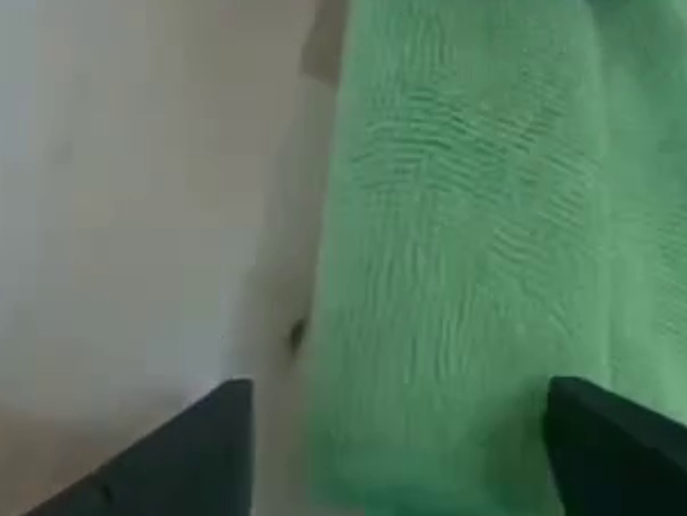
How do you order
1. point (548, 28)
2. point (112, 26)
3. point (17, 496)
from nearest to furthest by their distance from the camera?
1. point (17, 496)
2. point (112, 26)
3. point (548, 28)

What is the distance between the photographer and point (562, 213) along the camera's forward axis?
13.4 centimetres

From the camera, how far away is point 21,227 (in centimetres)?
11.1

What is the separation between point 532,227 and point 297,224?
0.041 m

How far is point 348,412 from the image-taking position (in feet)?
0.370

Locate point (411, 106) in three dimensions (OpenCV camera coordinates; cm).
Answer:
(1.2, -2.7, 13.3)

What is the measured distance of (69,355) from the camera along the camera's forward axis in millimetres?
110

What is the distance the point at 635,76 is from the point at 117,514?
0.152 metres

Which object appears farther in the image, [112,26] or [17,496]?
[112,26]

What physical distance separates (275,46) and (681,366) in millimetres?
104

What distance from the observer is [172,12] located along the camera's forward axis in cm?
13.0

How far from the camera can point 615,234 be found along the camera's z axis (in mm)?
156

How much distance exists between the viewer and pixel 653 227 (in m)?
0.163

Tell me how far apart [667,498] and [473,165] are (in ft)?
0.231

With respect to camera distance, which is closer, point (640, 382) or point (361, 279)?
point (361, 279)

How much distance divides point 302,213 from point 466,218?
0.029 m

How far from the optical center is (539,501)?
11.7 centimetres

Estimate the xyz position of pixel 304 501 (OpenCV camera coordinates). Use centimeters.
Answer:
(-0.6, 4.0, 12.1)

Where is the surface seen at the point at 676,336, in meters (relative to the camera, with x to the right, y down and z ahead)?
(0.070, 0.017, 0.156)

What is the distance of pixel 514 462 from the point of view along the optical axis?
0.117 m

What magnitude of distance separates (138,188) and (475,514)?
7.5cm

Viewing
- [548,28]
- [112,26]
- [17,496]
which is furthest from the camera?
[548,28]

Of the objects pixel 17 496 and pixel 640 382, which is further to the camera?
pixel 640 382
